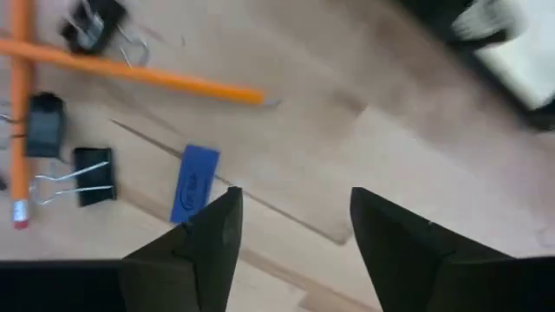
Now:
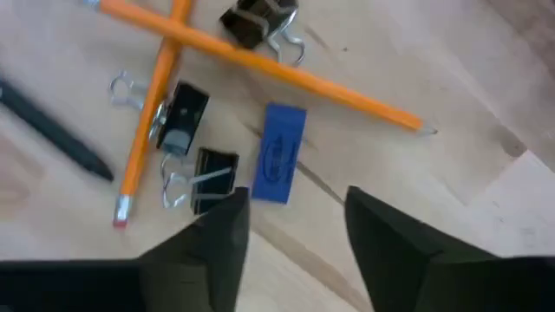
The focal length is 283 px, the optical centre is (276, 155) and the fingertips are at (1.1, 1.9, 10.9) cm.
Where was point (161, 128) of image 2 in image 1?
[27, 139]
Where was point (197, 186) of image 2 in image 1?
[75, 182]
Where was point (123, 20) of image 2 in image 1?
out of view
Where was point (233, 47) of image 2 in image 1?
[81, 55]
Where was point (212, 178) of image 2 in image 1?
[88, 173]
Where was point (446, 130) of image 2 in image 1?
[289, 99]
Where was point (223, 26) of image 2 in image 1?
[66, 39]
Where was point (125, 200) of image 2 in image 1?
[20, 204]
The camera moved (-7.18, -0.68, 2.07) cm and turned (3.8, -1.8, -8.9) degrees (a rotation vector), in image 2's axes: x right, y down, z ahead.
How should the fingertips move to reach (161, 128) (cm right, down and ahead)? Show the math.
In image 1: (27, 139)
Lens distortion: small
Without the rotation = (27, 139) rotated by (-3.8, 1.8, 8.9) degrees = (48, 121)
Parallax in x = 48 - 161 = -113 px
Pixels from centre = 48 - 276 = -228 px
Depth = (focal length × move right - pixels from centre × move ahead) / parallax = (283 × (-7.18) - (-228) × 2.07) / (-113) = (-2031.94 - (-471.96)) / (-113) = -1559.98 / (-113) = 13.8 cm
Right of the camera = (x - centre x) × depth / focal length = (161 - 276) × 13.8 / 283 = -5.6 cm
Down from the camera = (y - centre y) × depth / focal length = (128 - 155) × 13.8 / 283 = -1.3 cm
From the fingertips = (right, down, depth) - fingertips = (-5.6, -1.3, 13.8) - (1.1, 1.9, 10.9) = (-6.7, -3.2, 2.9) cm
If I closed now, would that point be between the fingertips? no
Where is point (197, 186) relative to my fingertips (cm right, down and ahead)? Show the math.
In image 1: (75, 182)
Lens distortion: small
Without the rotation = (75, 182) rotated by (-3.8, 1.8, 8.9) degrees = (84, 170)
Parallax in x = 84 - 197 = -113 px
Pixels from centre = 84 - 276 = -192 px
Depth = (focal length × move right - pixels from centre × move ahead) / parallax = (283 × (-7.18) - (-192) × 2.07) / (-113) = (-2031.94 - (-397.44)) / (-113) = -1634.5 / (-113) = 14.5 cm
Right of the camera = (x - centre x) × depth / focal length = (197 - 276) × 14.5 / 283 = -4.0 cm
Down from the camera = (y - centre y) × depth / focal length = (186 - 155) × 14.5 / 283 = 1.6 cm
From the fingertips = (right, down, depth) - fingertips = (-4.0, 1.6, 14.5) - (1.1, 1.9, 10.9) = (-5.1, -0.3, 3.6) cm
If I closed now, would that point be between the fingertips? no
